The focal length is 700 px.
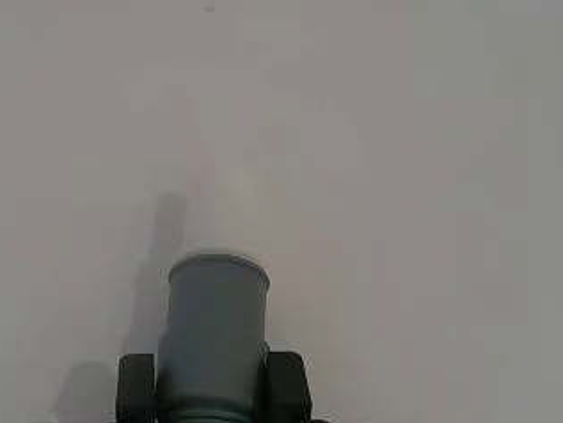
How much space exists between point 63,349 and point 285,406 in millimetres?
67

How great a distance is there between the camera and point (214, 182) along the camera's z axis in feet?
0.692

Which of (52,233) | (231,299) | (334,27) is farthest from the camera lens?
(334,27)

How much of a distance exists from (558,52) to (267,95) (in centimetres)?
9.2

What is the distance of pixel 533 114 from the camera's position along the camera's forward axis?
0.748 ft

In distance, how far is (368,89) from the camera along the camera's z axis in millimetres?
231

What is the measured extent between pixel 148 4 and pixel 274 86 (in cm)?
5.5

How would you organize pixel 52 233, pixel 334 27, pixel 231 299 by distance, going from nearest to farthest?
pixel 231 299
pixel 52 233
pixel 334 27

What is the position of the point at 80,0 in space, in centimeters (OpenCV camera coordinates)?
(-7.0, -7.2, 24.4)

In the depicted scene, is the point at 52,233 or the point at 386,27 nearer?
the point at 52,233

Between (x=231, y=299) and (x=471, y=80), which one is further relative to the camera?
(x=471, y=80)

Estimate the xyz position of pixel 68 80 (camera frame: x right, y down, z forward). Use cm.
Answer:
(-6.9, -4.2, 22.7)

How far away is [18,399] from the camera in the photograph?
0.572 ft

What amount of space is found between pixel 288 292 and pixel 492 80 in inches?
3.79

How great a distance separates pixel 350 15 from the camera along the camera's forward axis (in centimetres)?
24.5

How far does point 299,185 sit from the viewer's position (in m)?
0.212

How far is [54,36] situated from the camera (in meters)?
0.236

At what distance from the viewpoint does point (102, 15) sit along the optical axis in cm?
24.1

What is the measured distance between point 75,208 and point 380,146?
0.307ft

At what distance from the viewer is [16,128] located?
0.710ft

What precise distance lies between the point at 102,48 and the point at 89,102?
0.071 ft

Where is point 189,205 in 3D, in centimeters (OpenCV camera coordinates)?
(-2.7, -0.2, 20.7)

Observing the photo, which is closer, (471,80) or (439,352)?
(439,352)
